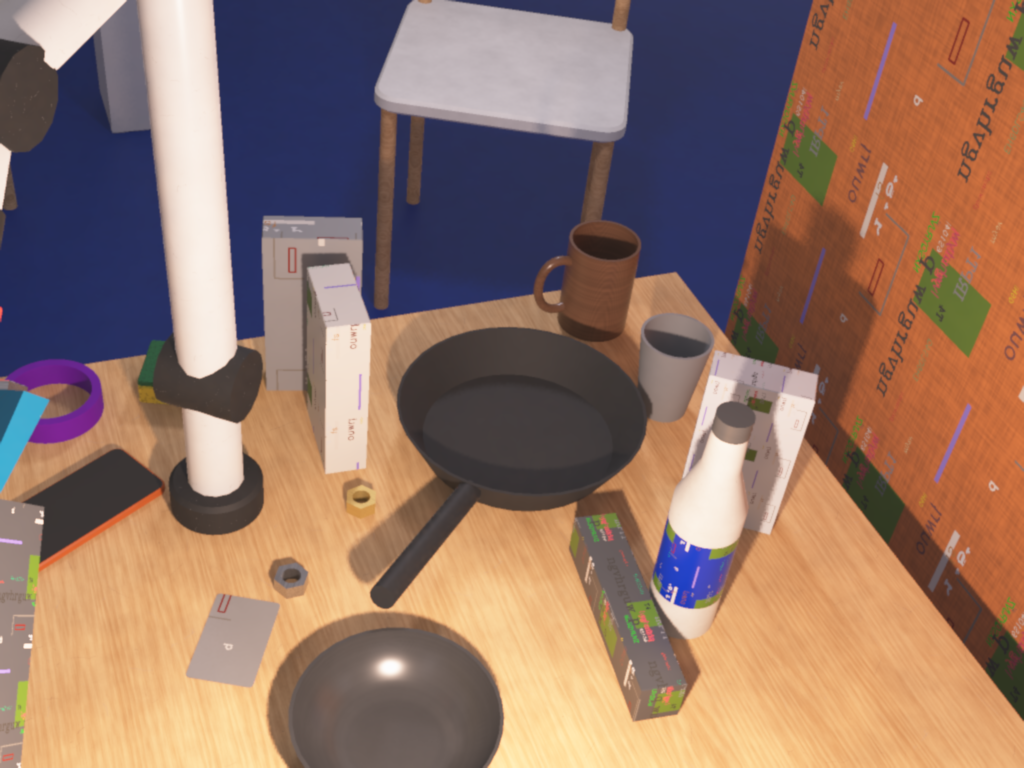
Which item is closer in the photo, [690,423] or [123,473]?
[123,473]

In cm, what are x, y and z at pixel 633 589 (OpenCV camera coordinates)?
(10.1, 17.1, 107.3)

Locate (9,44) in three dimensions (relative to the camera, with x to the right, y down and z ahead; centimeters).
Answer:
(-28.2, -19.0, 72.3)

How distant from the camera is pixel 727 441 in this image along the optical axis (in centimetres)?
96.3

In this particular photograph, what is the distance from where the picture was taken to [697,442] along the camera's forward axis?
1.15m

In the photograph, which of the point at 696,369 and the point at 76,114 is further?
the point at 76,114

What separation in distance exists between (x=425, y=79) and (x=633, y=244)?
1.02 metres

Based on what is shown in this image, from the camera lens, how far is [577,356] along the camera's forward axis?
4.300ft

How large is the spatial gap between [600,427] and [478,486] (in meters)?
0.19

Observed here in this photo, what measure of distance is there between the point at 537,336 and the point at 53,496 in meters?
0.49

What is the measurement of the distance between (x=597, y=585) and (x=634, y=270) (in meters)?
0.40

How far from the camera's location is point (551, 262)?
1335 mm

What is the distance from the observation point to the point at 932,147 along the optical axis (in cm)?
119.8

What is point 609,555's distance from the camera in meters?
1.10

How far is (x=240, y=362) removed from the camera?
3.369 ft

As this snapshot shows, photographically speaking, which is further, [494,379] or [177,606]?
[494,379]

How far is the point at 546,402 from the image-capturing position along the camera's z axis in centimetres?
129.8
